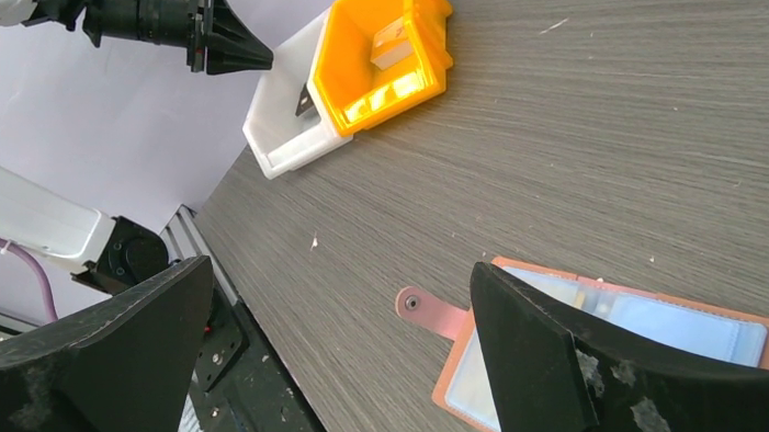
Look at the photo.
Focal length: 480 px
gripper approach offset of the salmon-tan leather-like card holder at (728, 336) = 1.0 cm.
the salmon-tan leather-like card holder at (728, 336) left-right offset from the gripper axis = 17.2 cm right.
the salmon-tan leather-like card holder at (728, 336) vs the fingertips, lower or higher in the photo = Lower.
